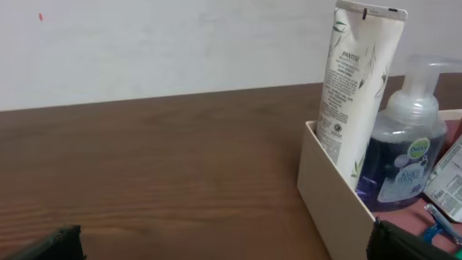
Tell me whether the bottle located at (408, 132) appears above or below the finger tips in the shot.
Above.

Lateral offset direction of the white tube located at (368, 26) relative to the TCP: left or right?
right

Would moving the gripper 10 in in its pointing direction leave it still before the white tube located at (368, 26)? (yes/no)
No.

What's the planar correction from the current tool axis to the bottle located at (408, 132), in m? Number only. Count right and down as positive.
0.177, 0.050

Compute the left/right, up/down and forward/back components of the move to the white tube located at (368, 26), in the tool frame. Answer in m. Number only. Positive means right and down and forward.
0.117, -0.044, 0.176

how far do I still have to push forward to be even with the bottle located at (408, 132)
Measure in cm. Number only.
17.8

